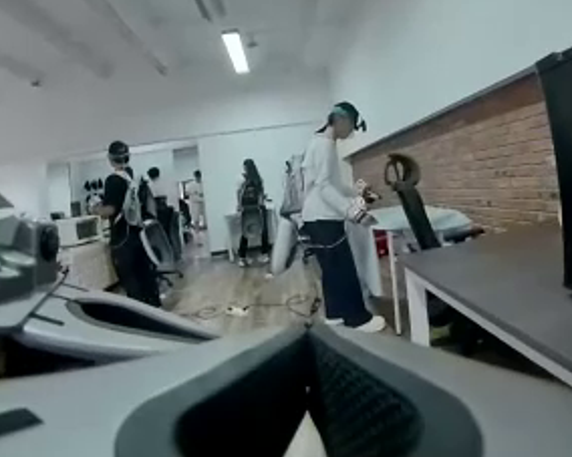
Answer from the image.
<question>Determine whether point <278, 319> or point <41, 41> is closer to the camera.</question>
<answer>Point <278, 319>.</answer>
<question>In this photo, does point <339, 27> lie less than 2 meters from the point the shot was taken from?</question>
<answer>No.</answer>
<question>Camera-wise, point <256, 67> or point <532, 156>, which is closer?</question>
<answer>Point <532, 156>.</answer>
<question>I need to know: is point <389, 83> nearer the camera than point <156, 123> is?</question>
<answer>Yes.</answer>
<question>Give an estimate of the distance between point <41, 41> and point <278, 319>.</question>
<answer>Roughly 4.86 meters.</answer>
